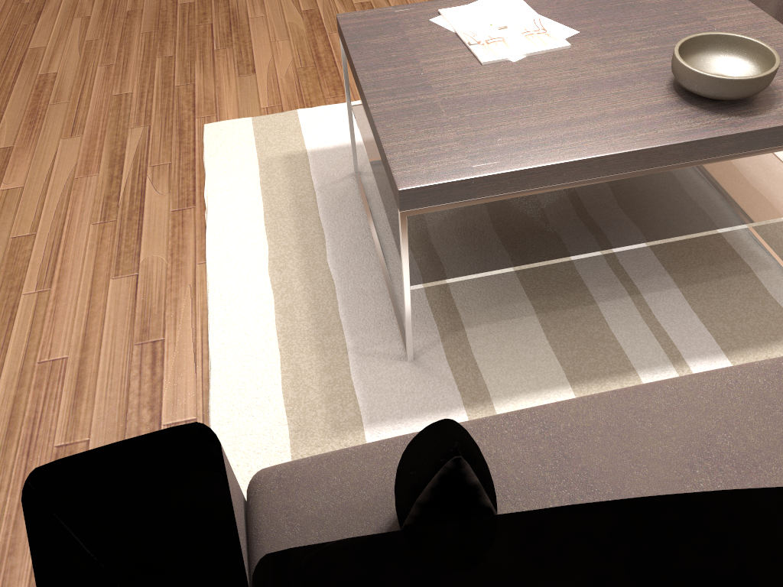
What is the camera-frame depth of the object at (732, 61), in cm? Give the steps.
Edge pixels: (671, 60), (777, 71)
Actual span across the view ≈ 23.9 cm
Apparent span = √((777 - 671)² + (71 - 60)²) = 107 px
Focal length ≈ 680 px
Depth = focal length · actual span / apparent span = 680 · 23.9 / 107 = 151.9 cm
